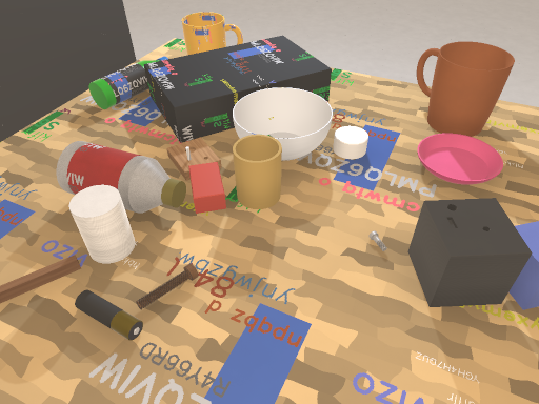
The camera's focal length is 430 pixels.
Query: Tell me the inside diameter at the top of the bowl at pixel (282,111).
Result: 0.125m
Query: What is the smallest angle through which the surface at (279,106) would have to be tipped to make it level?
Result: 65 degrees
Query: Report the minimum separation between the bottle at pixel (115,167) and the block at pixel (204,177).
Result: 0.007m
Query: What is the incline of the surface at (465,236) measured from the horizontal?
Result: 0 degrees
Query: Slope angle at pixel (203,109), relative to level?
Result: 90 degrees
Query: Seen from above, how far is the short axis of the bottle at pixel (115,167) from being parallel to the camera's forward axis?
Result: 21 degrees
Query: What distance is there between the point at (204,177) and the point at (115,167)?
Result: 0.099m
